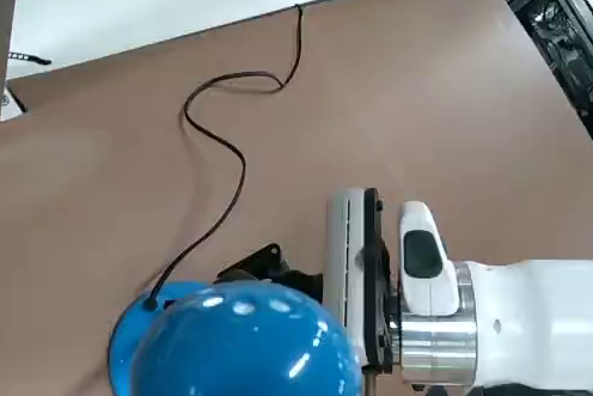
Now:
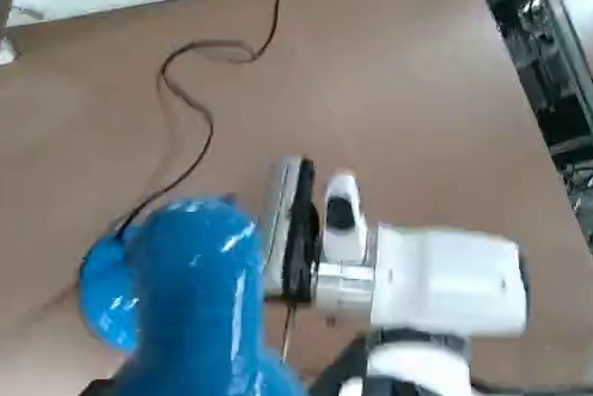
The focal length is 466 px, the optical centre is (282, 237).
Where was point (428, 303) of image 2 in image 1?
[553, 355]
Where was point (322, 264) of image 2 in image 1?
[404, 318]
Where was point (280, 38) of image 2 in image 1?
[306, 65]
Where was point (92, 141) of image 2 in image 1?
[113, 195]
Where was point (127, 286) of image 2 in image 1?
hidden
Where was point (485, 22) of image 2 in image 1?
[514, 28]
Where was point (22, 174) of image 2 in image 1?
[35, 239]
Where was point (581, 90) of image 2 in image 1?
out of view
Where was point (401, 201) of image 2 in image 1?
[457, 226]
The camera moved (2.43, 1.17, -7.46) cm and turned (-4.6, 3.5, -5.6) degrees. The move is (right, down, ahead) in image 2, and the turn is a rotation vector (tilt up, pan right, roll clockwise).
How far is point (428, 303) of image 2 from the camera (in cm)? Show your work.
In image 1: (553, 355)
Lens distortion: small
With the camera's turn undone = (553, 355) rotated by (4.6, -3.5, 5.6) degrees = (501, 336)
Disparity in x = 501 - 428 = 73 px
Pixels from centre = 501 - 282 = 219 px
Depth = (focal length × move right - pixels from centre × move ahead) / disparity = (466 × 2.43 - 219 × (-7.46)) / 73 = (1132.38 - (-1633.74)) / 73 = 2766.12 / 73 = 37.9 cm
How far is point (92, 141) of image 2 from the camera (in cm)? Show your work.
In image 1: (113, 195)
Lens distortion: small
With the camera's turn undone = (113, 195) rotated by (4.6, -3.5, 5.6) degrees = (85, 137)
Disparity in x = 85 - 92 = -7 px, too small to triangulate
Estimated depth ≈ 50.0 cm
